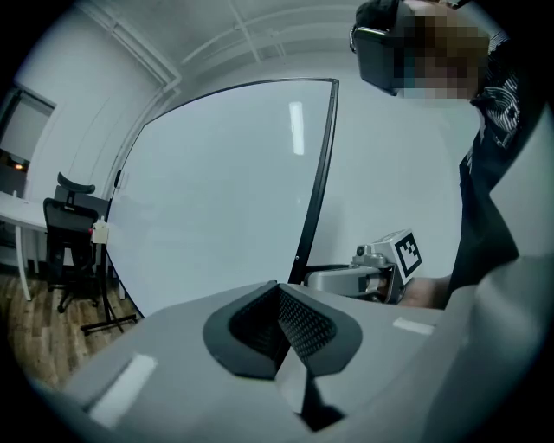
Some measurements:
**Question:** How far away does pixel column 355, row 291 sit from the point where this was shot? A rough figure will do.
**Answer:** ~15 centimetres

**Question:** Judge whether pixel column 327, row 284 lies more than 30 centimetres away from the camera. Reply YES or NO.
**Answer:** NO

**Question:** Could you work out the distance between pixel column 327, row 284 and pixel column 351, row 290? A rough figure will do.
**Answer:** ~4 centimetres

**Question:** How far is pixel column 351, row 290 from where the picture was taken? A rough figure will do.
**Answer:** ~15 centimetres

